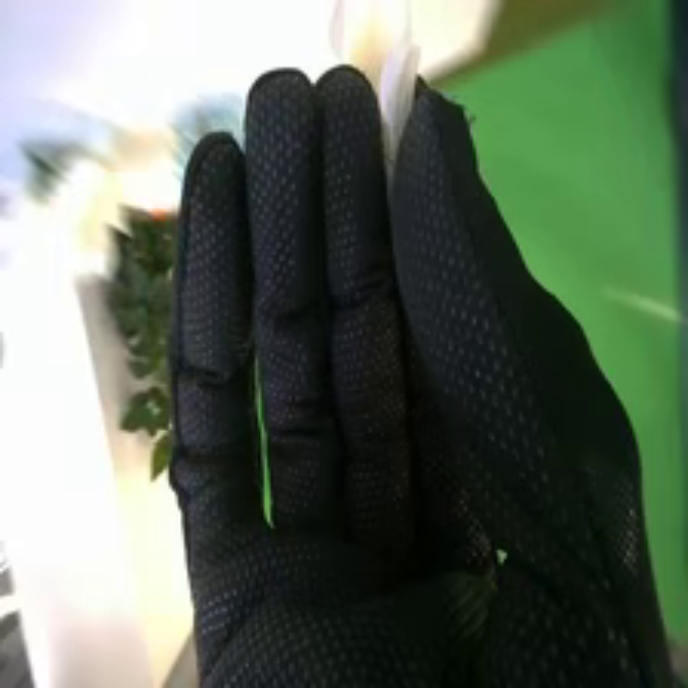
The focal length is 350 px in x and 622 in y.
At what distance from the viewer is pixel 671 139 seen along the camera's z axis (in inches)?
12.92

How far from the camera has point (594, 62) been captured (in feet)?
1.06

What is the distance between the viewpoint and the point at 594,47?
1.048 ft

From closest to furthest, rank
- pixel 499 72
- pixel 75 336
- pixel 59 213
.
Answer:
1. pixel 59 213
2. pixel 499 72
3. pixel 75 336

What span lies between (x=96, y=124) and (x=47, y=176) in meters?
0.04

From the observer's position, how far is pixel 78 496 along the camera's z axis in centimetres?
249.4

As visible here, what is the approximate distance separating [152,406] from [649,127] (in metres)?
3.00

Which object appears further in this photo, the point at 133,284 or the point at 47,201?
the point at 133,284

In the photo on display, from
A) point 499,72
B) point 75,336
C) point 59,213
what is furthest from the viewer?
point 75,336

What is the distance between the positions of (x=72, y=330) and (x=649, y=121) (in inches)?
118.81

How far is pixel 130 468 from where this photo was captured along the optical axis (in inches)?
102.16

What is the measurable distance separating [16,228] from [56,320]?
2866 millimetres

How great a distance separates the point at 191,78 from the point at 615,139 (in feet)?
1.24

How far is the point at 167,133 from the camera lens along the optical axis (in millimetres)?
192

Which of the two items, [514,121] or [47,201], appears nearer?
[47,201]

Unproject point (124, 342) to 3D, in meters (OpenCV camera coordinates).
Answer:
(-1.722, 0.003, 2.662)

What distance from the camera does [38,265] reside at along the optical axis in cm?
18.0

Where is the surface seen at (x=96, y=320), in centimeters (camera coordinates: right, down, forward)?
(-180.9, -8.4, 248.4)

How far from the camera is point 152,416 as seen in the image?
269.4cm

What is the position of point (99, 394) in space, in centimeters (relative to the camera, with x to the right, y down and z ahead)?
(-176.0, 21.2, 244.7)

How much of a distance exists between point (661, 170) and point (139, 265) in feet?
9.66

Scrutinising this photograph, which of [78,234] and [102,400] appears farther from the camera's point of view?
[102,400]

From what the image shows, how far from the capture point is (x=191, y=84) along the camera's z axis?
0.544ft
